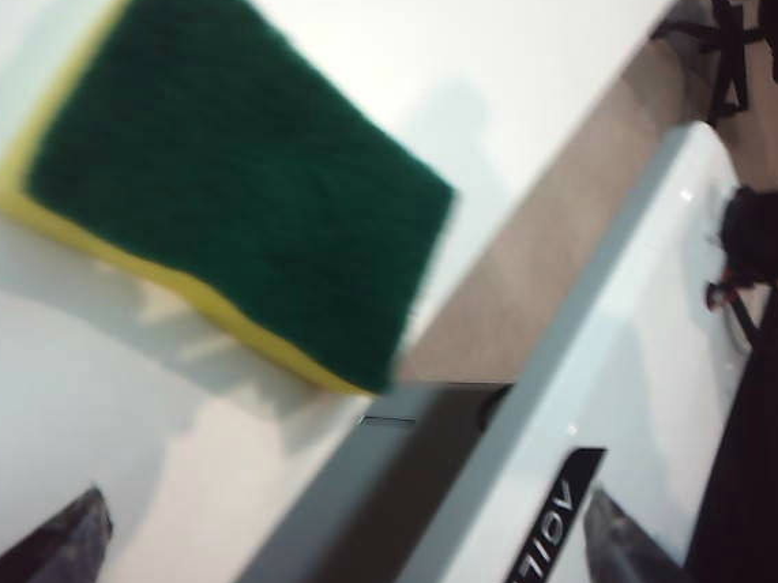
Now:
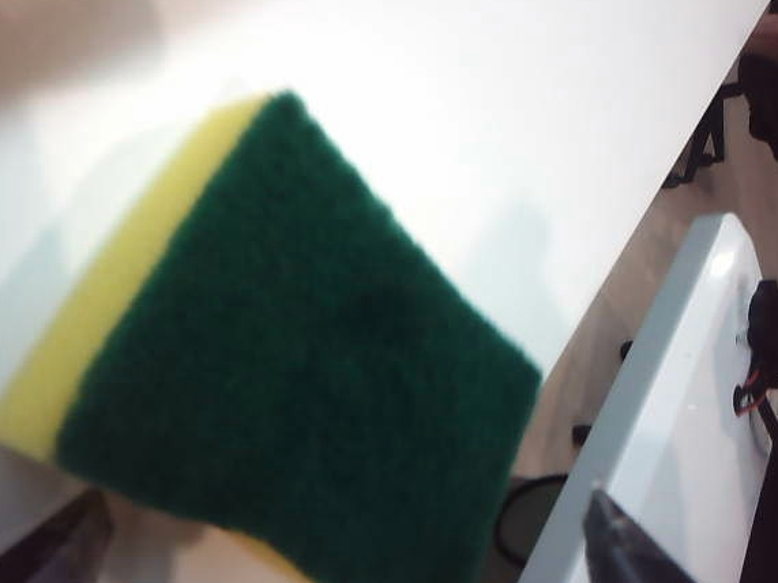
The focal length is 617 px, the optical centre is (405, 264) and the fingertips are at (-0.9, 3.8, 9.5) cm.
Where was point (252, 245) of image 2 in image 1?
[167, 55]
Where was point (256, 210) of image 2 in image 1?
[167, 27]
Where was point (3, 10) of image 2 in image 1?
out of view
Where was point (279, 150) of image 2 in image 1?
out of view
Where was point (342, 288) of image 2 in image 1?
[252, 100]
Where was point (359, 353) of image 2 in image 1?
[277, 158]
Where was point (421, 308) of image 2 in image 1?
[332, 127]
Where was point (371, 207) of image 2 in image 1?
[269, 35]
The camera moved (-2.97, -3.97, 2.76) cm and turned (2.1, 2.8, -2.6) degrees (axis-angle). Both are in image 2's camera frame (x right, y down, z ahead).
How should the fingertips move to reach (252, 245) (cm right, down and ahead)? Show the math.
In image 1: (167, 55)
Lens distortion: small
With the camera's turn undone = (167, 55) rotated by (-2.1, -2.8, 2.6) degrees = (144, 65)
Shift in y = 65 - 245 = -180 px
Pixels from centre = 65 - 264 = -199 px
Depth = (focal length × move down - pixels from centre × move ahead) / shift = (617 × (-3.97) - (-199) × 2.76) / (-180) = (-2449.49 - (-549.24)) / (-180) = -1900.25 / (-180) = 10.6 cm
Right of the camera = (x - centre x) × depth / focal length = (252 - 405) × 10.6 / 617 = -2.6 cm
Down from the camera = (y - centre y) × depth / focal length = (245 - 264) × 10.6 / 617 = -0.3 cm
From the fingertips = (right, down, depth) - fingertips = (-2.6, -0.3, 10.6) - (-0.9, 3.8, 9.5) = (-1.7, -4.1, 1.1) cm
Between the fingers? no
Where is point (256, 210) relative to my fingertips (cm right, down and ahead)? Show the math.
In image 1: (167, 27)
Lens distortion: small
With the camera's turn undone = (167, 27) rotated by (-2.1, -2.8, 2.6) degrees = (146, 37)
Shift in y = 37 - 210 = -173 px
Pixels from centre = 37 - 264 = -227 px
Depth = (focal length × move down - pixels from centre × move ahead) / shift = (617 × (-3.97) - (-227) × 2.76) / (-173) = (-2449.49 - (-626.52)) / (-173) = -1822.97 / (-173) = 10.5 cm
Right of the camera = (x - centre x) × depth / focal length = (256 - 405) × 10.5 / 617 = -2.5 cm
Down from the camera = (y - centre y) × depth / focal length = (210 - 264) × 10.5 / 617 = -0.9 cm
From the fingertips = (right, down, depth) - fingertips = (-2.5, -0.9, 10.5) - (-0.9, 3.8, 9.5) = (-1.6, -4.7, 1.0) cm
Between the fingers? no
